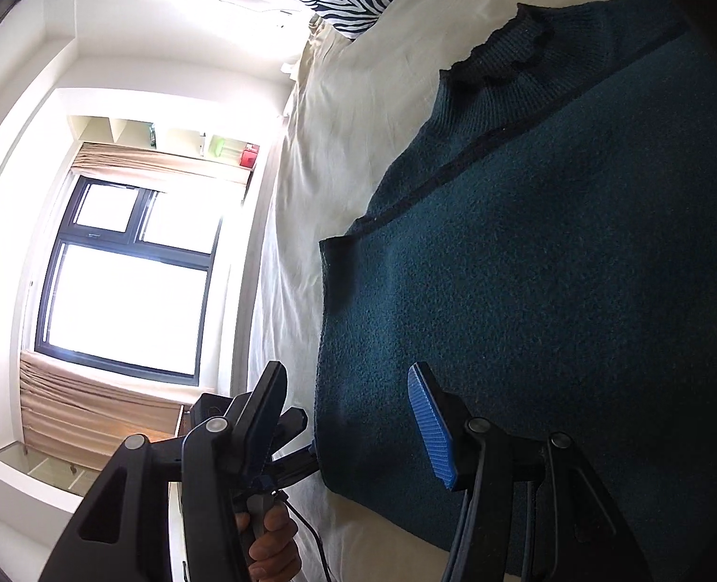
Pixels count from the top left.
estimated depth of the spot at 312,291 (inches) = 14.0
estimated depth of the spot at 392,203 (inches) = 8.7
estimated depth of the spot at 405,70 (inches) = 10.0
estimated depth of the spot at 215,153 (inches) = 81.7
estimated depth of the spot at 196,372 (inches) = 77.3
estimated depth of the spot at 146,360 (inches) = 72.3
